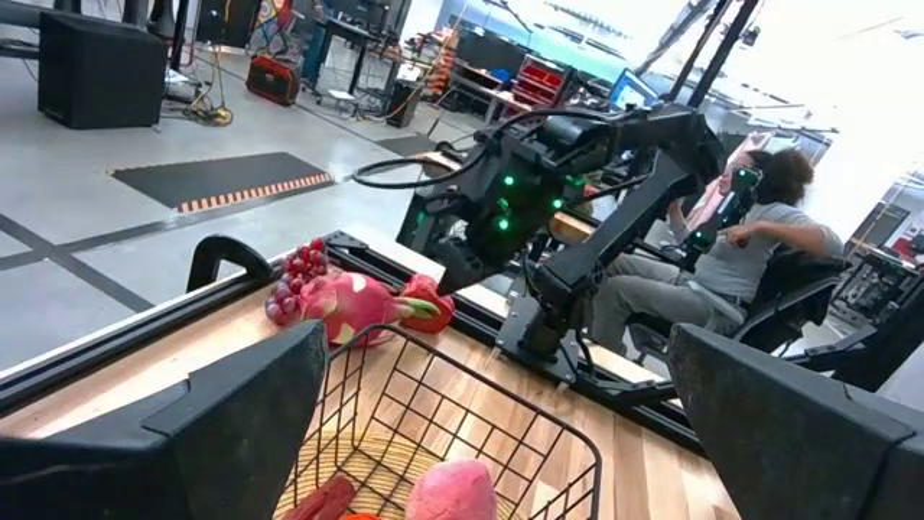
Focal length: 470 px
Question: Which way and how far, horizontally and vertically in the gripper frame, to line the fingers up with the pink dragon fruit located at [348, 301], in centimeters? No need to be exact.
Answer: left by 14 centimeters and down by 16 centimeters

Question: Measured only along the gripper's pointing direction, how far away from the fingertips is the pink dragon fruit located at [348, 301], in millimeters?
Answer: approx. 373 millimeters

